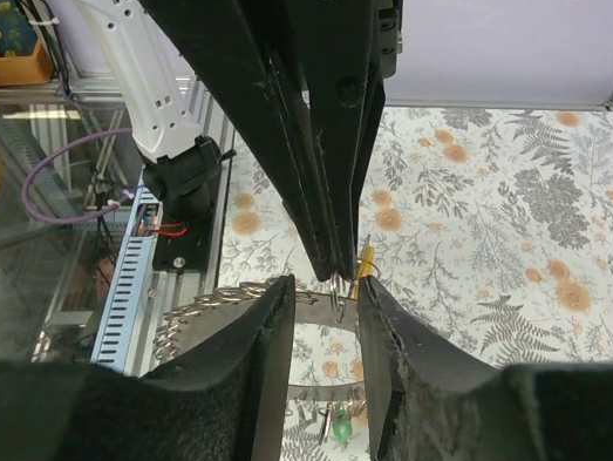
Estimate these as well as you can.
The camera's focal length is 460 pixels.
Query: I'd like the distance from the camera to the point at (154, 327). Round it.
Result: 0.56 metres.
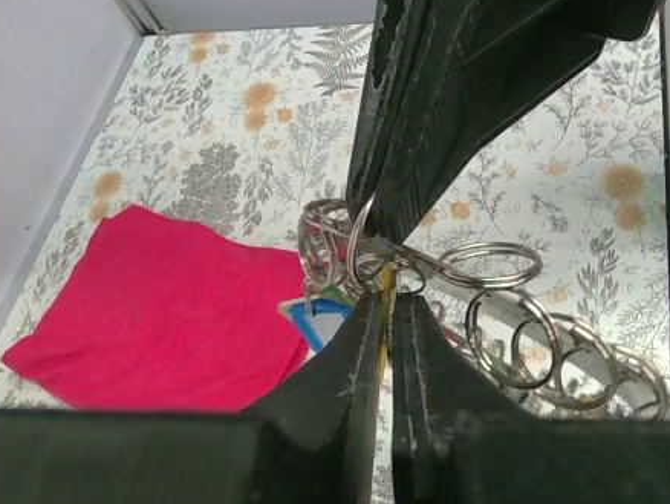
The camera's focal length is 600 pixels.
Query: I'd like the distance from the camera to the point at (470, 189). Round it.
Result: 0.61 metres.
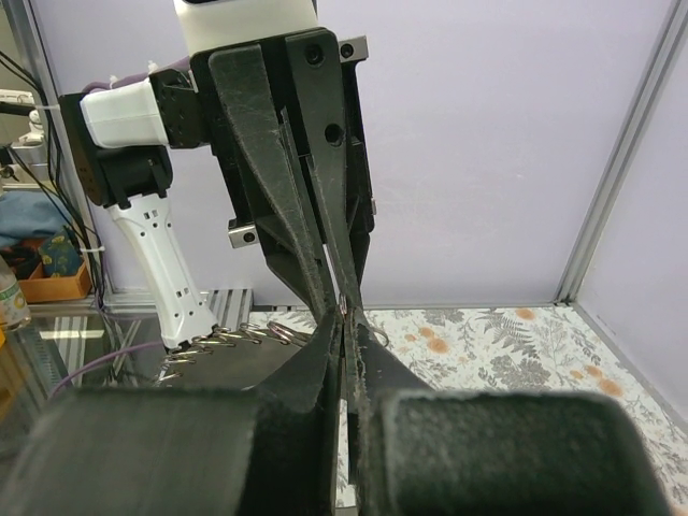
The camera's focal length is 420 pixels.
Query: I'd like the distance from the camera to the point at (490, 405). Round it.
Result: 0.03 metres.
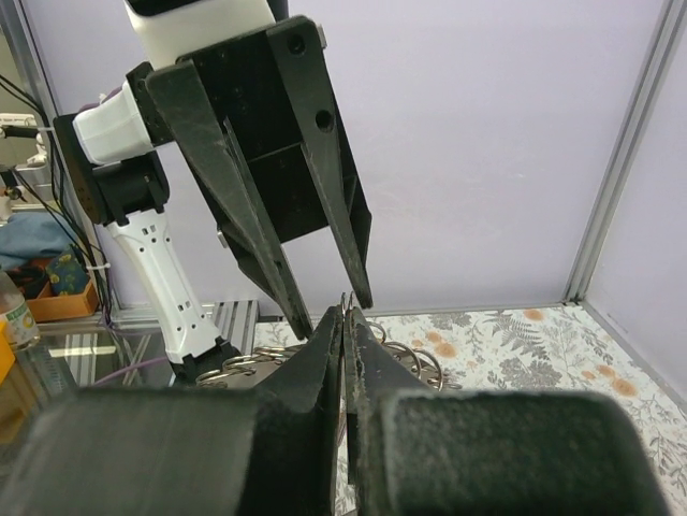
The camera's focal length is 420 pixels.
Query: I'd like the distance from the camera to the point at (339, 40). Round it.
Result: 0.67 metres.
